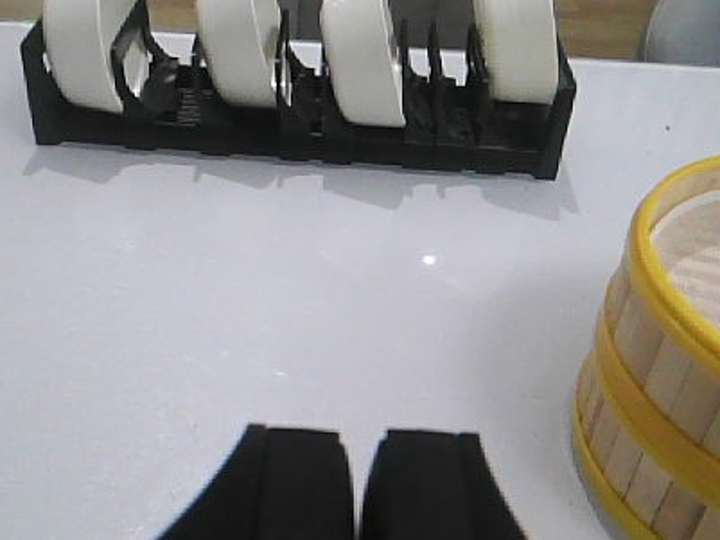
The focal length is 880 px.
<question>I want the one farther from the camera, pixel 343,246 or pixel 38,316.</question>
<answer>pixel 343,246</answer>
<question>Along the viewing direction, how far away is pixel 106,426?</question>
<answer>roughly 46.0 centimeters</answer>
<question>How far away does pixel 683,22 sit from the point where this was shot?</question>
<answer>roughly 94.3 centimeters</answer>
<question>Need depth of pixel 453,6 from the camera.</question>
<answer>roughly 144.4 centimeters</answer>
